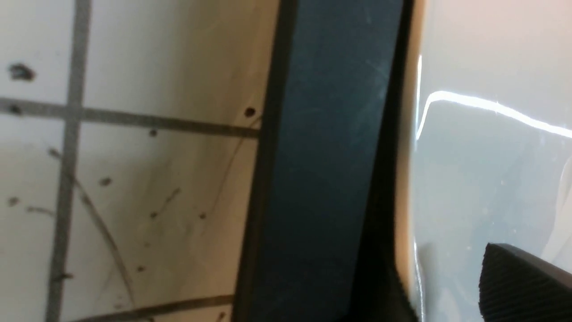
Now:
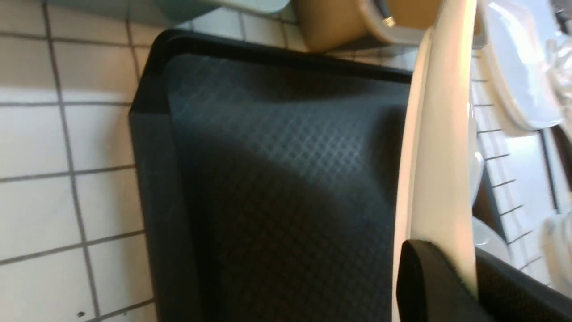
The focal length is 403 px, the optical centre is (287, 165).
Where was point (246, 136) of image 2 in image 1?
out of view
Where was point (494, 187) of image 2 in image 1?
out of view
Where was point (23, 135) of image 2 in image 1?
out of view
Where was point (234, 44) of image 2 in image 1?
out of view
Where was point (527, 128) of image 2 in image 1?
out of view
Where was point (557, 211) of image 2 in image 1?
out of view
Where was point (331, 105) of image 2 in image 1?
out of view
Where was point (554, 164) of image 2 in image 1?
out of view
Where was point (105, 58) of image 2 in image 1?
out of view
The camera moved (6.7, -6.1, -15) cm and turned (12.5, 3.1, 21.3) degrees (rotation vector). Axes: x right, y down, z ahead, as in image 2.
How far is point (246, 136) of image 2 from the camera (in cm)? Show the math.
Match in image 1: out of view, so can't triangulate
Depth ≈ 31.0 cm
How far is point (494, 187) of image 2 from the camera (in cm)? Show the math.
Match in image 1: out of view, so can't triangulate
Depth ≈ 58.2 cm
